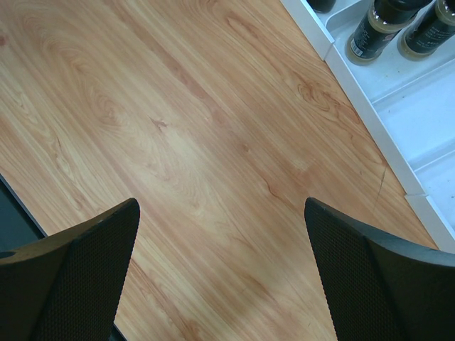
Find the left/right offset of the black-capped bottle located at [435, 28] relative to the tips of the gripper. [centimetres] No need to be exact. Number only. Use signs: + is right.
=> +20
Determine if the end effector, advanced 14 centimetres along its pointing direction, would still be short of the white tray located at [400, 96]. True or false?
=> true
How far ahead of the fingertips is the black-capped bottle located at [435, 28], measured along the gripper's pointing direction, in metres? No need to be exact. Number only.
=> 0.19
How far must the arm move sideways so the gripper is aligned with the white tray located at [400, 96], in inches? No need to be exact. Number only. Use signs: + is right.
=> +8
